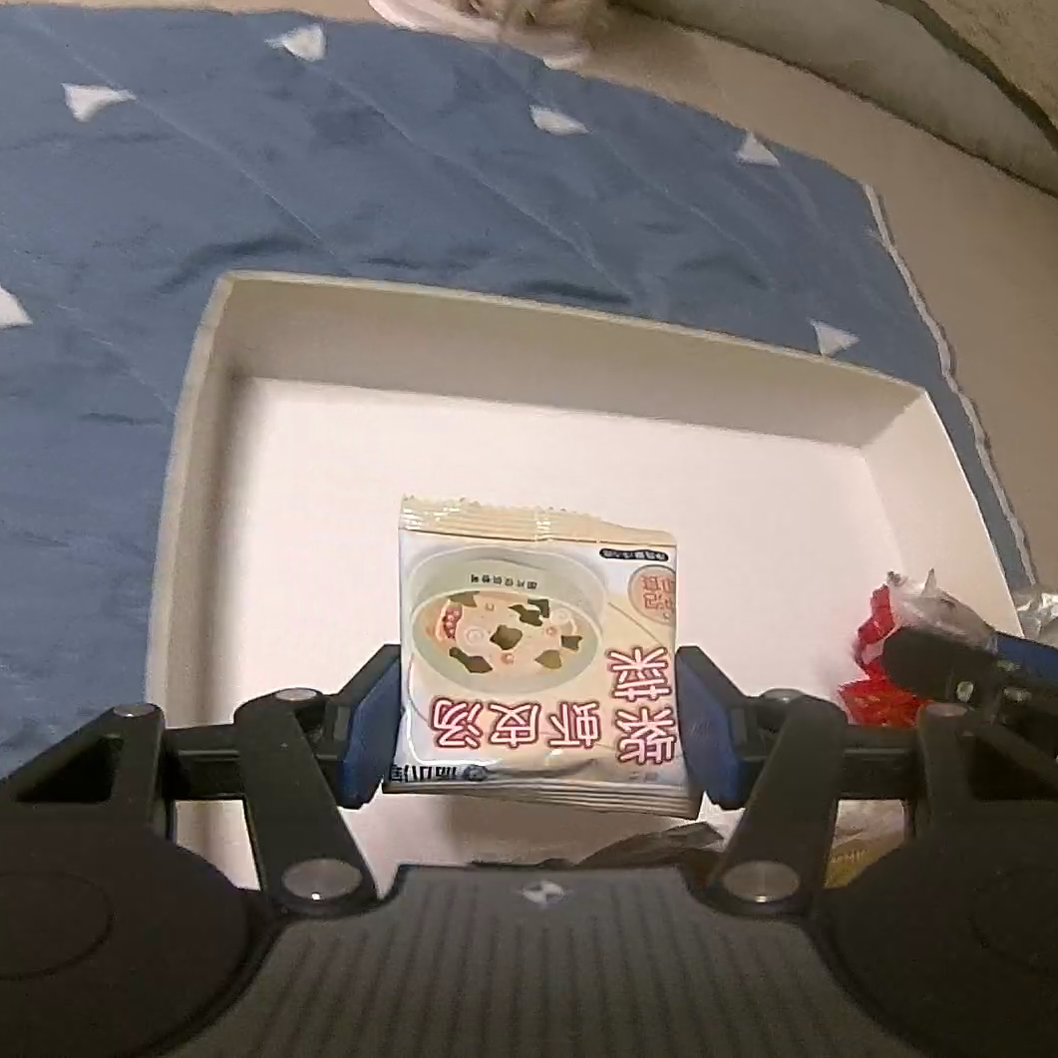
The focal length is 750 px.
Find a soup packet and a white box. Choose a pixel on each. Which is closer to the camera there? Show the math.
Soup packet: pixel (537, 648), depth ≈ 13.6 cm
White box: pixel (183, 460), depth ≈ 18.6 cm
Compare the depths: 13.6 < 18.6
Closer to the camera: soup packet
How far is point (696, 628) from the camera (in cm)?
27.4
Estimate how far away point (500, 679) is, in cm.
13.2
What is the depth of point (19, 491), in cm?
21.1
